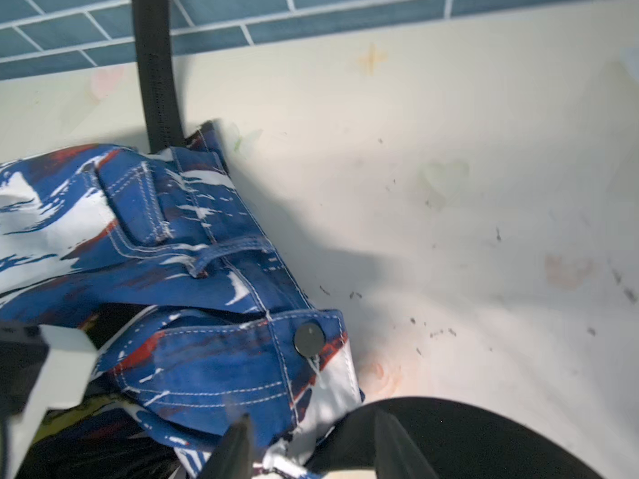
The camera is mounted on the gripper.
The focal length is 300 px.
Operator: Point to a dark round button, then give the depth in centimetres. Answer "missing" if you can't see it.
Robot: x=310, y=338, 15.7 cm
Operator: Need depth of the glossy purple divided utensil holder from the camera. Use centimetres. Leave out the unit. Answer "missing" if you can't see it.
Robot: missing
